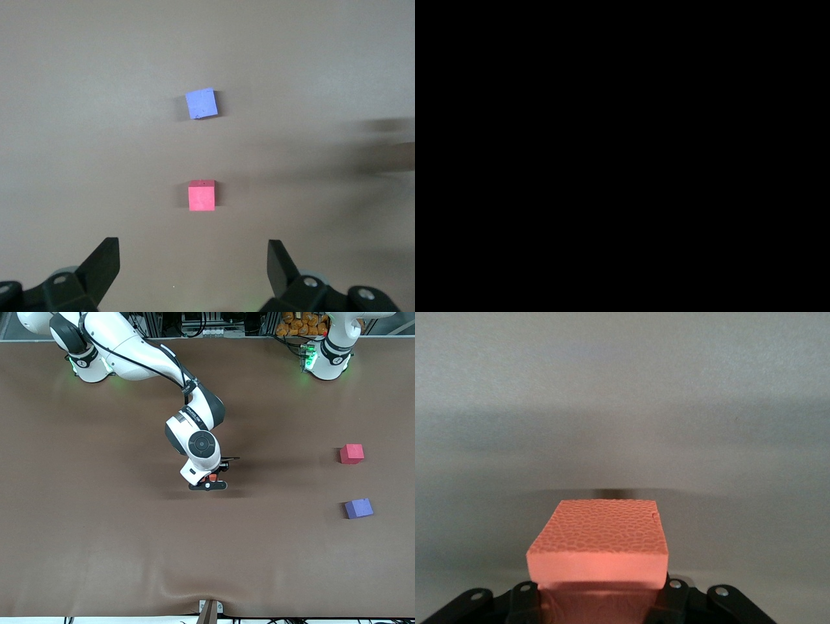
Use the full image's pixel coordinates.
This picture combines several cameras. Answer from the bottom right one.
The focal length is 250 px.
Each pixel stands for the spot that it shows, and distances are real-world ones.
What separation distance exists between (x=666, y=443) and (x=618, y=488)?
4.9 cm

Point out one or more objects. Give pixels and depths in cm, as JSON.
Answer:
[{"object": "block", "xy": [599, 539], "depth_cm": 11.6}]

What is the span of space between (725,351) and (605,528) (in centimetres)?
13.9

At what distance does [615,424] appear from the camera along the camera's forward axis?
0.576ft

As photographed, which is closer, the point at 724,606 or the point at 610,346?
the point at 724,606

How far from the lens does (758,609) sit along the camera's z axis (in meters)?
0.096

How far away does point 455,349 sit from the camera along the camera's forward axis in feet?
0.555

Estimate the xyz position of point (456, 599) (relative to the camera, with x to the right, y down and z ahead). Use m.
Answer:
(-0.071, 0.055, 0.105)

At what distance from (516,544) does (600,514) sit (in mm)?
109

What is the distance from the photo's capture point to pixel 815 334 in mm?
162

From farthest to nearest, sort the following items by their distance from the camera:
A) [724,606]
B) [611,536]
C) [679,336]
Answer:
1. [679,336]
2. [611,536]
3. [724,606]

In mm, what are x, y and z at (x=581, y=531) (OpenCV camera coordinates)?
(-21, 31, 123)

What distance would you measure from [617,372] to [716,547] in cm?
15.6

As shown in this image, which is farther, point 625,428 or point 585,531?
point 625,428

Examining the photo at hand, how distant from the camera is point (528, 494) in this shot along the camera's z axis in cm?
19.4

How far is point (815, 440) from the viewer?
17.9 cm

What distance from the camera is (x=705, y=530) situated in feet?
0.662

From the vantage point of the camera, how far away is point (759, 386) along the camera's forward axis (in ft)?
0.563
